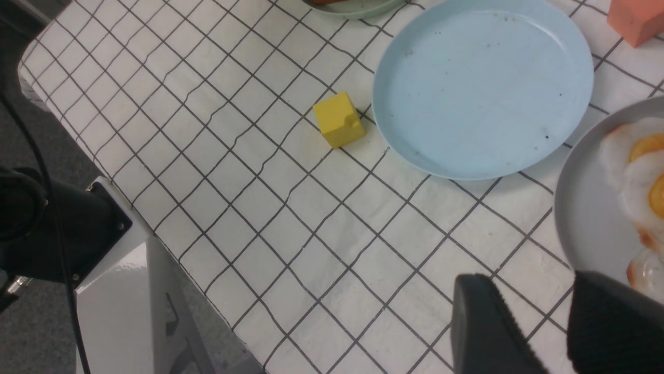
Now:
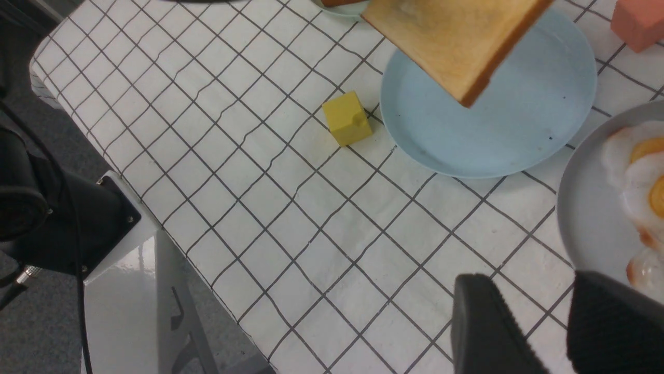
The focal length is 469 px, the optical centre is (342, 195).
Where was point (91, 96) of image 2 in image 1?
[80, 100]
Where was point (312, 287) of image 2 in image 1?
[306, 293]
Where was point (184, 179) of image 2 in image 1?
[175, 184]
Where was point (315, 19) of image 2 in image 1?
[305, 18]
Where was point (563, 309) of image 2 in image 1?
[562, 312]
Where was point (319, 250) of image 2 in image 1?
[313, 254]
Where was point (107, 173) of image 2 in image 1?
[97, 179]
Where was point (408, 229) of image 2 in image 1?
[403, 233]
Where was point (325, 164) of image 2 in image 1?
[317, 167]
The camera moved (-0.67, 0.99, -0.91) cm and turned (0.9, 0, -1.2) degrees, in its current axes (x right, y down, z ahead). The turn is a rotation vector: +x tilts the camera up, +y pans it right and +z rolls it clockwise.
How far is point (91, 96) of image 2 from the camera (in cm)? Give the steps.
Same point in image 1: (80, 100)
Lens distortion: small
Without the rotation = (80, 100) rotated by (-0.9, 0, 1.2) degrees = (83, 102)
Shift in x = 83 - 91 = -8 px, too small to triangulate
Estimated depth ≈ 62.9 cm
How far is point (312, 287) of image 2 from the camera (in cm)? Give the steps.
Same point in image 1: (306, 293)
Lens distortion: small
Without the rotation = (306, 293) rotated by (-0.9, 0, 1.2) degrees = (304, 300)
Shift in y = 300 - 287 = 13 px
Pixels from centre = 300 - 195 = 105 px
Depth = (focal length · move down - pixels from centre · move ahead) / shift = (469 · 0.99 - 105 · (-0.91)) / 13 = (464.31 - (-95.55)) / 13 = 559.86 / 13 = 43.1 cm
